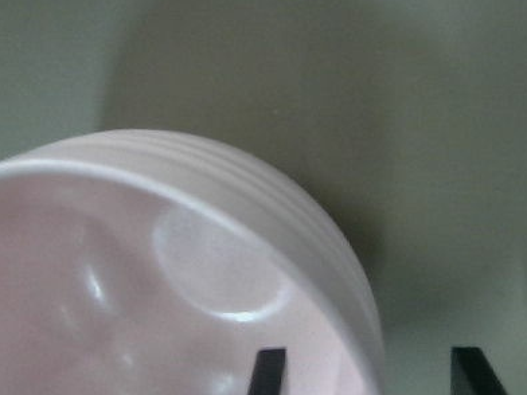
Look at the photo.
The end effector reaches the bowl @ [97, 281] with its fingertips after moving 8.2 cm left, 1.7 cm up and 3.4 cm forward.
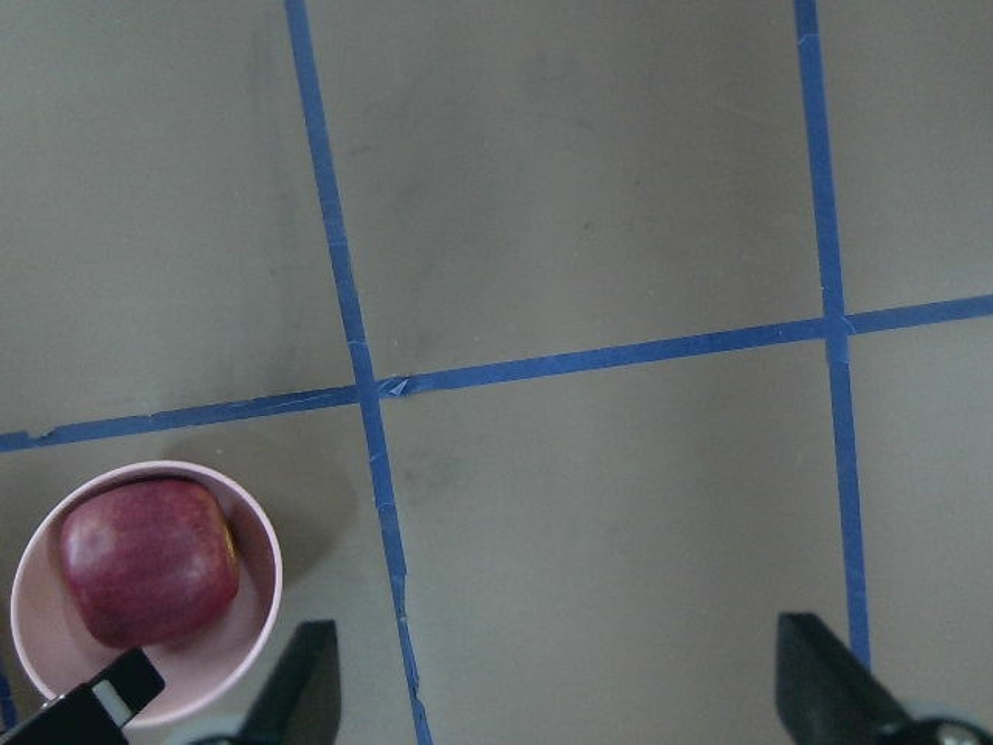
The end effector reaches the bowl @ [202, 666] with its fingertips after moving 16.1 cm left, 10.7 cm down and 18.5 cm forward.
